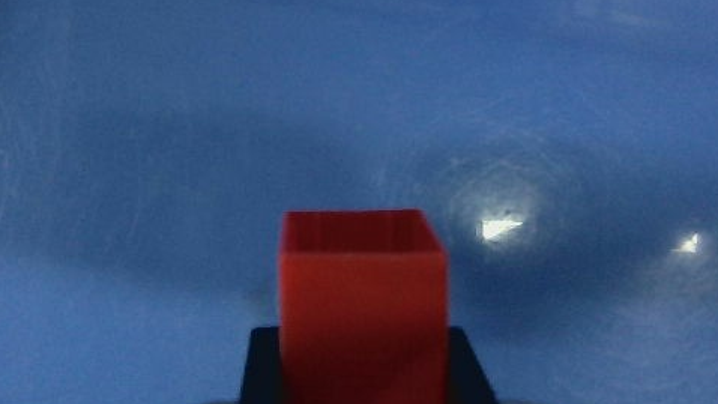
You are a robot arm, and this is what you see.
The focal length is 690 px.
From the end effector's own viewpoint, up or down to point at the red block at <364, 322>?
Up
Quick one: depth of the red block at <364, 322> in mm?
141 millimeters
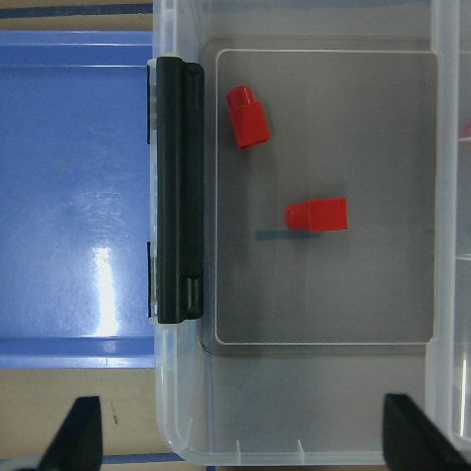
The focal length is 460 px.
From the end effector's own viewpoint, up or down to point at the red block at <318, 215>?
Up
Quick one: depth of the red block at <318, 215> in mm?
448 millimeters
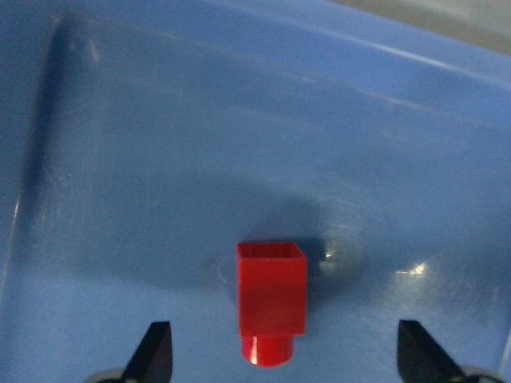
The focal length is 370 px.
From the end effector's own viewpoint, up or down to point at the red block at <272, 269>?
Up
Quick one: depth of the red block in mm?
173 millimeters
